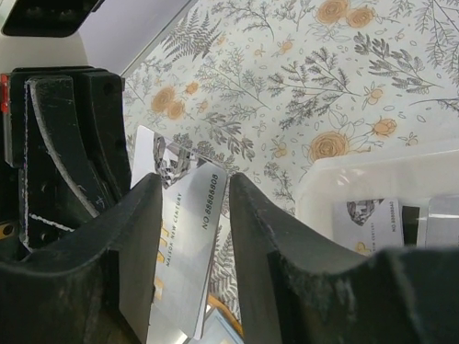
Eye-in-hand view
The distance from the fingertips to the card at (367, 219) is 0.237 m.
